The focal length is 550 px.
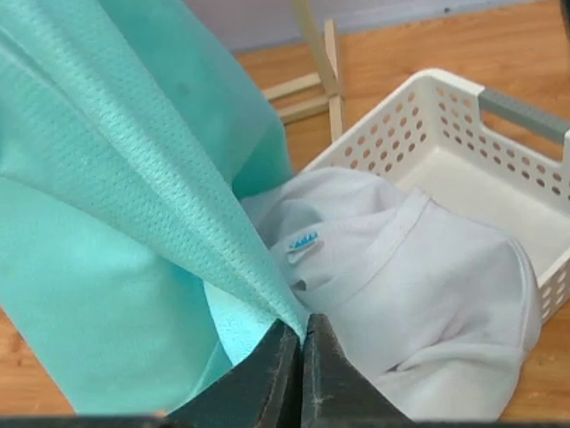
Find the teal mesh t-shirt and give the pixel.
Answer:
(64, 176)

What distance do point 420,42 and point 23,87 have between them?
568 mm

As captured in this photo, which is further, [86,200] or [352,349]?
[352,349]

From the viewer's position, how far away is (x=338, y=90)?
23.31 inches

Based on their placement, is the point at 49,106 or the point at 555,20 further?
the point at 555,20

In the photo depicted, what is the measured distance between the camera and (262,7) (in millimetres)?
738

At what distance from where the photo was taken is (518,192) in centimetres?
45.3

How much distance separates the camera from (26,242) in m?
0.17

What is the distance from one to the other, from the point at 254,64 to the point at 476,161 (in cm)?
35.9

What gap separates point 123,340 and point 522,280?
0.21 metres

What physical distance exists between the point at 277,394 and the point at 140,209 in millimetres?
70

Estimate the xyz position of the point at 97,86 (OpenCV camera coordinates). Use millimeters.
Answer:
(-42, -29, 130)

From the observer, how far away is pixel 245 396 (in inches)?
3.44

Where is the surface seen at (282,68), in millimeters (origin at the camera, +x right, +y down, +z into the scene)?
(-2, -182, 705)

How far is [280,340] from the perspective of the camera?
0.394 feet

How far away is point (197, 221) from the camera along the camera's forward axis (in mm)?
135

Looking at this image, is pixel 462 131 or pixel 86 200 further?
pixel 462 131

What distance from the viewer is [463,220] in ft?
1.01
